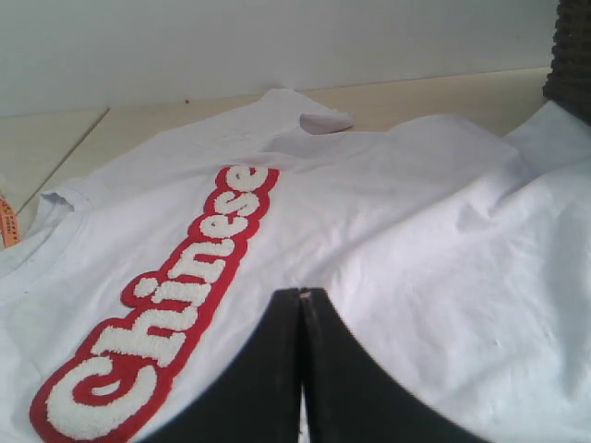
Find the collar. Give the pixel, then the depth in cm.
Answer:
(37, 242), 40.6 cm

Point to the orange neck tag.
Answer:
(7, 222)

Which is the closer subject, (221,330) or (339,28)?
(221,330)

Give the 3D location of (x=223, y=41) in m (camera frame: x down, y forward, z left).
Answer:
(-0.218, 0.623, 0.095)

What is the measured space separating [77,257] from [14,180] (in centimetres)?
21.7

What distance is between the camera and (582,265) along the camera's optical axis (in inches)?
12.07

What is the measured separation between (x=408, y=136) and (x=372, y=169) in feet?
0.252

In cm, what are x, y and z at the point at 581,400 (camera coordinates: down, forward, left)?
(10.7, 24.6, -15.5)

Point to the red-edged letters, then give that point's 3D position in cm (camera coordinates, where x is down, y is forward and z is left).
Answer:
(176, 305), at (7.5, 32.5, 8.3)

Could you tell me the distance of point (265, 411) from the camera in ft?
0.216

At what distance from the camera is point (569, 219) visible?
1.108ft

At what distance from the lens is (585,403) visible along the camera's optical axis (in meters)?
0.245

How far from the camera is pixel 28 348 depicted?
31.2cm

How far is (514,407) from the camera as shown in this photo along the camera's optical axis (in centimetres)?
24.6

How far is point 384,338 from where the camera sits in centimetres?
28.4

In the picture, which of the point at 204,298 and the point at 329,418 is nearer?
the point at 329,418

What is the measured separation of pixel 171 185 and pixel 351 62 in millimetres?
324

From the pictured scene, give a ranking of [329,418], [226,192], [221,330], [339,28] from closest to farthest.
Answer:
[329,418] → [221,330] → [226,192] → [339,28]

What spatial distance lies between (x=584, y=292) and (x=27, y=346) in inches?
14.47

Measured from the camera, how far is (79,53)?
0.642 meters
